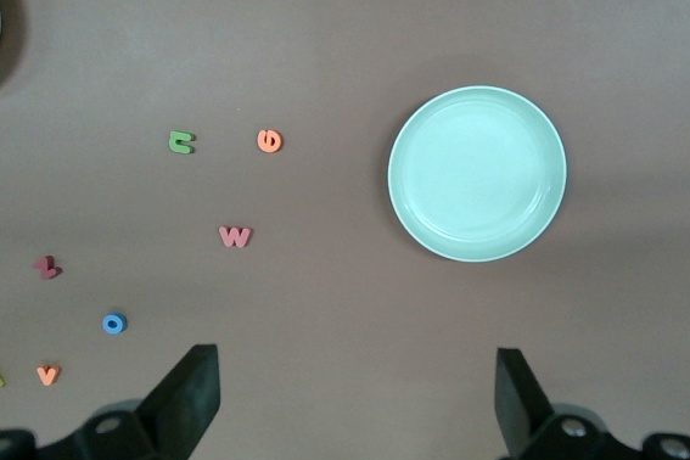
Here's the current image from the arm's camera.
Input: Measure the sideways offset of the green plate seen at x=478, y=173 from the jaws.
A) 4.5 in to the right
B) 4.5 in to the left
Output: A
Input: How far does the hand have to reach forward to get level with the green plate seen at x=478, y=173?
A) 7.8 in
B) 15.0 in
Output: B
